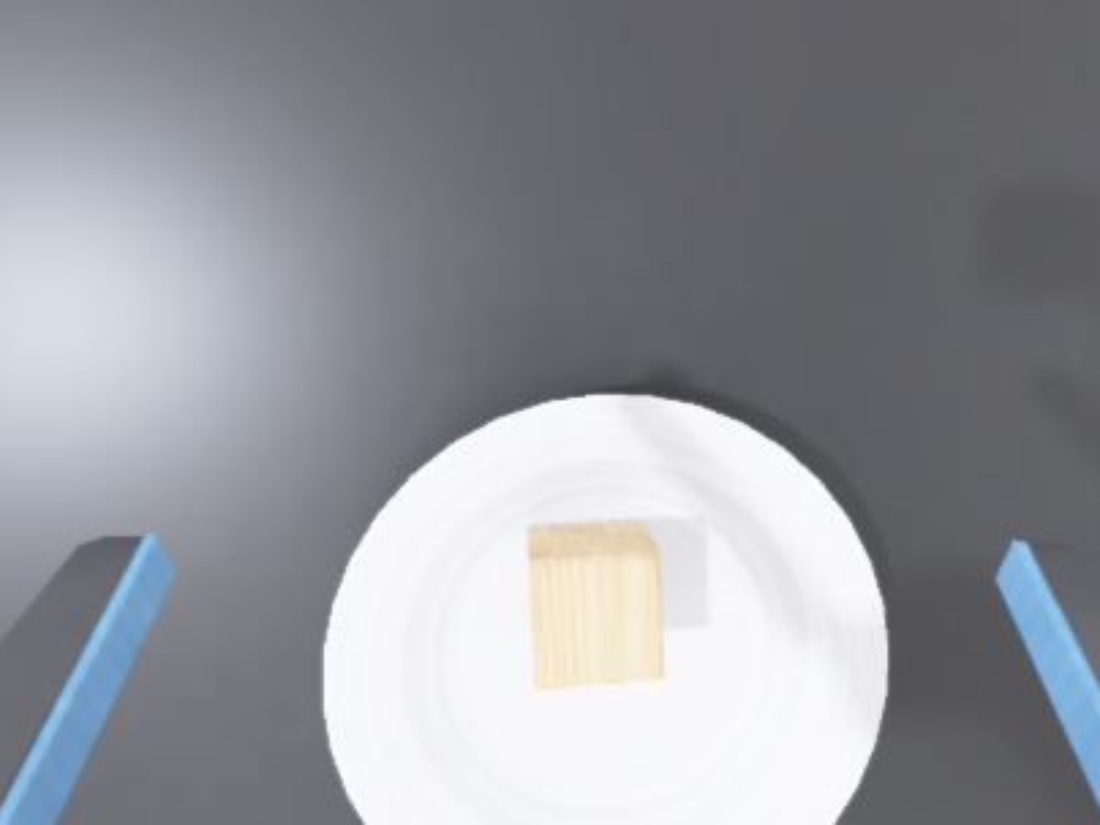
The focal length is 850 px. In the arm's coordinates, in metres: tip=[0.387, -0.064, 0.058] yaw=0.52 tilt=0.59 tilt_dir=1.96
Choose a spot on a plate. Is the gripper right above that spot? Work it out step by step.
Plate: at (605, 763)
Where the gripper would land: (543, 392)
Gap right in the image ≈ 0.019 m
Gap up in the image ≈ -0.106 m
Image right, in the arm's axes = (cos(yaw), sin(yaw)) = (cos(0.52), sin(0.52)) = (0.868, 0.497)
Image up, in the arm's axes = (-sin(yaw), cos(yaw)) = (-0.497, 0.868)
Move = gap right × image right + gap up × image up = 0.019 × (0.868, 0.497) + (-0.106) × (-0.497, 0.868) = (0.069, -0.083) m
Target = tip + move = (0.387, -0.064) + (0.069, -0.083) = (0.456, -0.147) m
Distance to move = √(0.069² + (-0.083)²) = 0.108 m
Lined up (within 0.02 m)? 0.108 ≥ 0.02, so no
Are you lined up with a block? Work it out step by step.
Block: at (594, 603)
Where the gripper would land: (543, 392)
Gap right in the image ≈ 0.013 m
Gap up in the image ≈ -0.046 m
Image right, in the arm's axes = (cos(yaw), sin(yaw)) = (cos(0.52), sin(0.52)) = (0.868, 0.497)
Image up, in the arm's axes = (-sin(yaw), cos(yaw)) = (-0.497, 0.868)
Move = gap right × image right + gap up × image up = 0.013 × (0.868, 0.497) + (-0.046) × (-0.497, 0.868) = (0.034, -0.033) m
Target = tip + move = (0.387, -0.064) + (0.034, -0.033) = (0.421, -0.097) m
Distance to move = √(0.034² + (-0.033)²) = 0.047 m
Lined up (within 0.02 m)? 0.047 ≥ 0.02, so no
